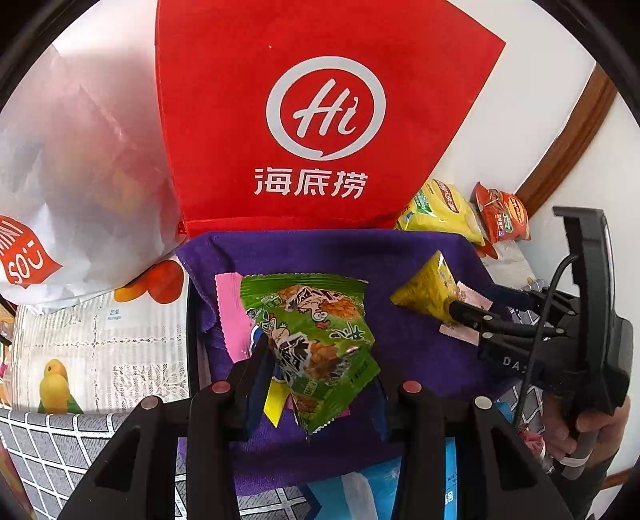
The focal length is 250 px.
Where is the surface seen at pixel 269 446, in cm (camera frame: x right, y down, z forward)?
(-3.4, 12.3, 14.8)

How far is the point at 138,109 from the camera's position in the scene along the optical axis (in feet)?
0.487

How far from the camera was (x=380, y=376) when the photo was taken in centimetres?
8.0

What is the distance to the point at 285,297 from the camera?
11.9 centimetres

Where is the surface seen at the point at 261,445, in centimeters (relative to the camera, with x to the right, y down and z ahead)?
(-4.0, 12.2, 14.8)

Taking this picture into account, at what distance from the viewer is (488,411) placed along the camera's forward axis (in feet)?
0.183

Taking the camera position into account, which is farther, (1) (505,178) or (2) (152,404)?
(1) (505,178)

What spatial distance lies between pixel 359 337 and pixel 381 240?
19.0 centimetres

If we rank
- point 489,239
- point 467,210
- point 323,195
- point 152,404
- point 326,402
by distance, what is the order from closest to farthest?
1. point 152,404
2. point 326,402
3. point 323,195
4. point 467,210
5. point 489,239

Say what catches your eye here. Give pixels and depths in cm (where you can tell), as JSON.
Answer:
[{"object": "green snack packet", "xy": [316, 320], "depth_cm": 9.7}, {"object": "pink packet", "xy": [230, 312], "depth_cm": 14.6}, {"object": "red Haidilao bag", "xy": [312, 112], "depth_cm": 13.6}, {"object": "white bag", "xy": [72, 160]}, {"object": "purple cloth", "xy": [320, 248], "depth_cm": 24.3}, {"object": "fruit-print table cover", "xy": [100, 332]}]

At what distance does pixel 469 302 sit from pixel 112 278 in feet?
1.246

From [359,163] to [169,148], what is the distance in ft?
0.473

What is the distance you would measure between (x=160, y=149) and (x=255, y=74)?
145mm

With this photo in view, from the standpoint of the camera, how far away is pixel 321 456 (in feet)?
0.455

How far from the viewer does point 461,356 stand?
8.72 inches

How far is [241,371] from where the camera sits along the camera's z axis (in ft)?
0.270

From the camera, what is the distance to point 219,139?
0.138 m

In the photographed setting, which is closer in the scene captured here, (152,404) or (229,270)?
(152,404)
